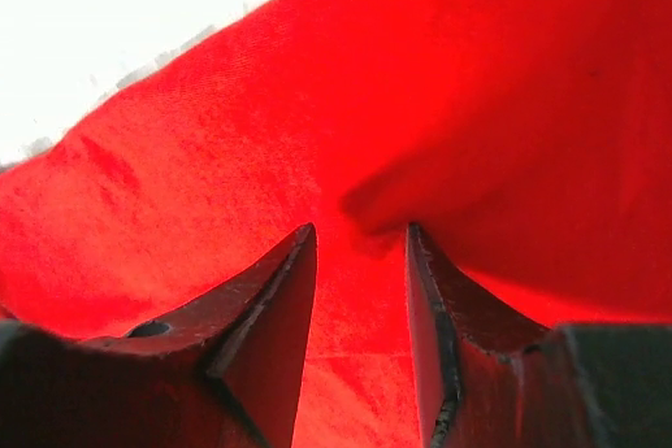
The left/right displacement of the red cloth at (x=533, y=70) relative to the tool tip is 1.5 inches to the right.
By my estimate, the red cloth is 4.3 inches from the camera.
